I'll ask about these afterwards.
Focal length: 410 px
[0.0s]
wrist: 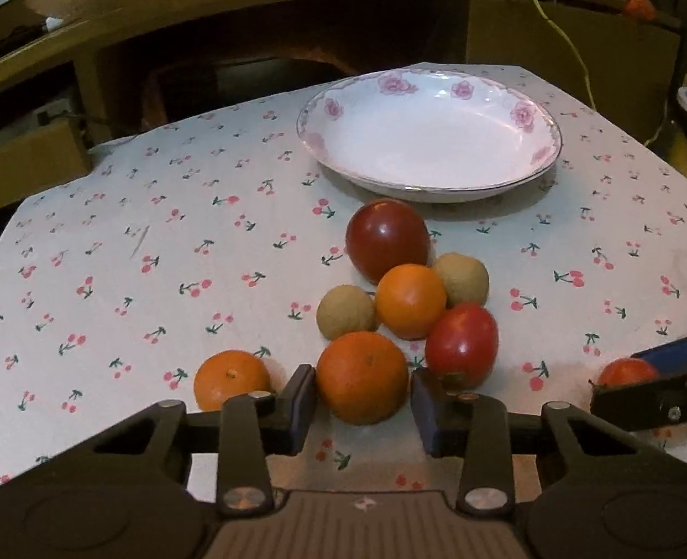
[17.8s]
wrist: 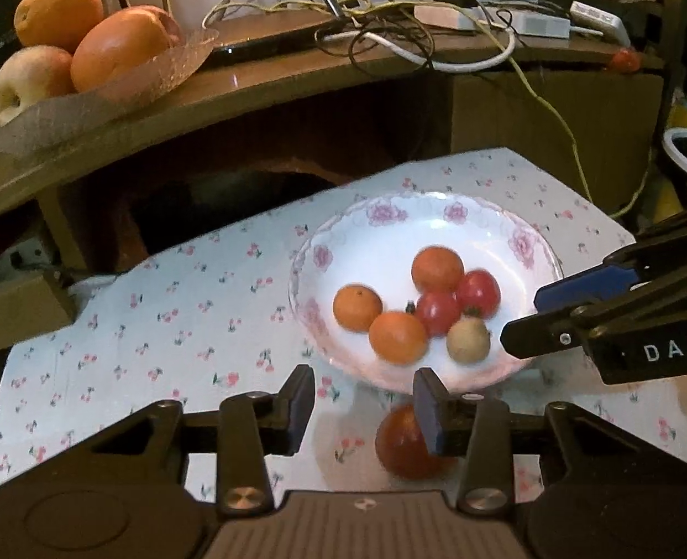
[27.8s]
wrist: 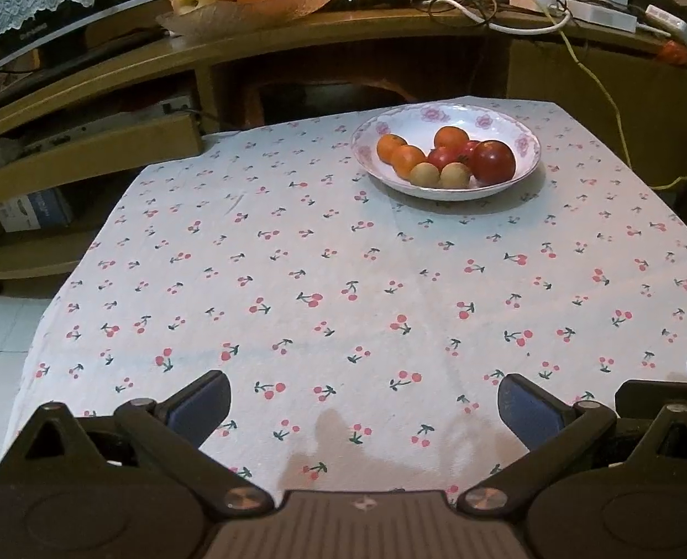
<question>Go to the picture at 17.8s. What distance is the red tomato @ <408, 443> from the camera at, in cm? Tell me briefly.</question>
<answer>Depth: 18.1 centimetres.</answer>
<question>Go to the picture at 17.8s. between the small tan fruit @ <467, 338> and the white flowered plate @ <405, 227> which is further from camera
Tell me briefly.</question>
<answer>The white flowered plate, it's more distant.</answer>
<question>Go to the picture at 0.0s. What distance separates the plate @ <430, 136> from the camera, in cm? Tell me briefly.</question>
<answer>Looks like 29.3 centimetres.</answer>
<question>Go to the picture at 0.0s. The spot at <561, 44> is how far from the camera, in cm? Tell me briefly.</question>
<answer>40.7 centimetres, roughly.</answer>
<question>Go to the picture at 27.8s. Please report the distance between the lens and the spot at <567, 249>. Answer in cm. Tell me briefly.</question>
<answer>I'd estimate 29.2 centimetres.</answer>
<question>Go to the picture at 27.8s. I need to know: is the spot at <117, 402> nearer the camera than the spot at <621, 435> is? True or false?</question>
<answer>false</answer>
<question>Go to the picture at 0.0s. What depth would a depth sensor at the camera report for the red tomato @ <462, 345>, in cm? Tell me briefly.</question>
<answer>15.3 centimetres.</answer>
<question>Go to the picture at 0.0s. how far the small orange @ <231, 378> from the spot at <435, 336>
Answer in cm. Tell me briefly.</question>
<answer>Around 8.1 centimetres.</answer>
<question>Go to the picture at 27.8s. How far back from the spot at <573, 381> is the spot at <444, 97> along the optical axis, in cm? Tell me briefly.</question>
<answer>Something like 34.6 centimetres.</answer>
